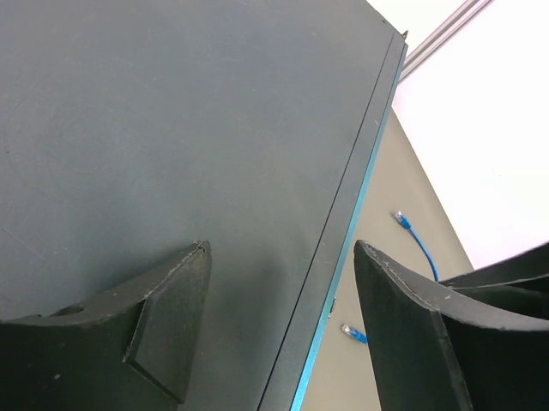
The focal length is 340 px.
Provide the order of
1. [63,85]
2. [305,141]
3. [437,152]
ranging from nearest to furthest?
[63,85]
[305,141]
[437,152]

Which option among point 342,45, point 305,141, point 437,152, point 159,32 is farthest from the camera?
point 437,152

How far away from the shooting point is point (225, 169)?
0.174 metres

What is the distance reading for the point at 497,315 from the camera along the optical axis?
69 millimetres

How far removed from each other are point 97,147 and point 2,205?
0.135 ft

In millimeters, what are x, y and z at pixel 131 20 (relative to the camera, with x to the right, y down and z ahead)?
(-78, -98, 174)

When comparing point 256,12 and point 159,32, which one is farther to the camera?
point 256,12

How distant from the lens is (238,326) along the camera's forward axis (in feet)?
0.495

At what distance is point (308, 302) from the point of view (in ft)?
0.569

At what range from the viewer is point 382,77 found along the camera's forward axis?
281 mm

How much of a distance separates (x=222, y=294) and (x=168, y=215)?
0.143 feet

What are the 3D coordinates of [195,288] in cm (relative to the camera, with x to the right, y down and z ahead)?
(-3.2, 3.1, 12.6)

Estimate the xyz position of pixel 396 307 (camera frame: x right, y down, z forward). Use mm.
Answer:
(33, 29, 94)

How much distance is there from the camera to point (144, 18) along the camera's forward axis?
17.9 centimetres

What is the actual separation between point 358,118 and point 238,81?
95 millimetres

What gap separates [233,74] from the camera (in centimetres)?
19.8

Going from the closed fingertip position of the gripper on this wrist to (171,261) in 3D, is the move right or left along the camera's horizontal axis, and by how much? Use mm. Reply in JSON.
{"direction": "left", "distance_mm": 39}

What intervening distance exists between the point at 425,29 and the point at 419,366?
34.16 inches

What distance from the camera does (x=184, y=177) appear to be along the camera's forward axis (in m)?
0.161

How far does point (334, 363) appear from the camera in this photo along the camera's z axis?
1.648 feet

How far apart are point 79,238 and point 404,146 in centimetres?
80.5

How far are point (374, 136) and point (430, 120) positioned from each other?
68.6cm

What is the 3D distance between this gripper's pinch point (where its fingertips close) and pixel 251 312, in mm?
34

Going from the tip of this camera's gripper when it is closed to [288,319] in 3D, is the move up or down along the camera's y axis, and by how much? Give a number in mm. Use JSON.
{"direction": "down", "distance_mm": 37}

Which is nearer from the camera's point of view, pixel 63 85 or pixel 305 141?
pixel 63 85

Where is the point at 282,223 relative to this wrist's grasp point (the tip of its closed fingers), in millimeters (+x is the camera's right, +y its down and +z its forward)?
(1, -10, 32)

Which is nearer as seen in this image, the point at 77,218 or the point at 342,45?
the point at 77,218
